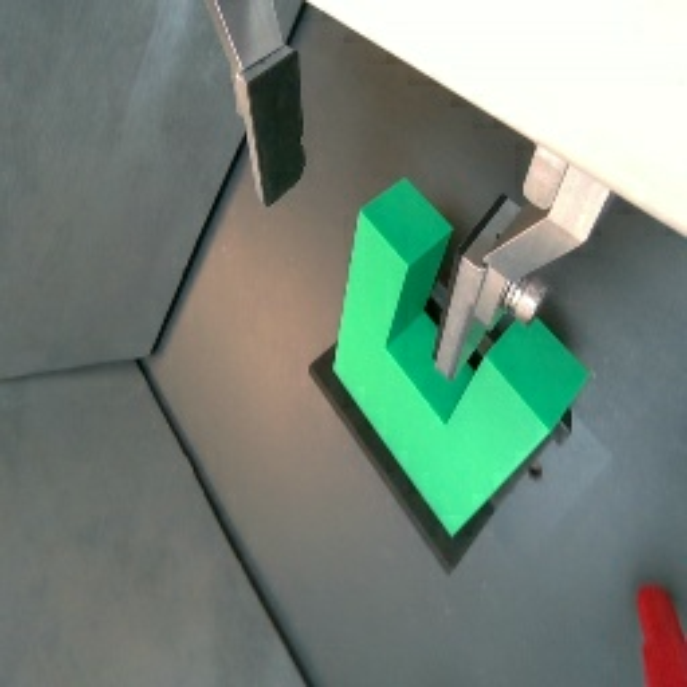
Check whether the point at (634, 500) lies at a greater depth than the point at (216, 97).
no
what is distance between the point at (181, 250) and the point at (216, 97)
98 millimetres
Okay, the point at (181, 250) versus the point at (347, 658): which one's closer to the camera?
the point at (347, 658)
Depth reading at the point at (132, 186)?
331 millimetres
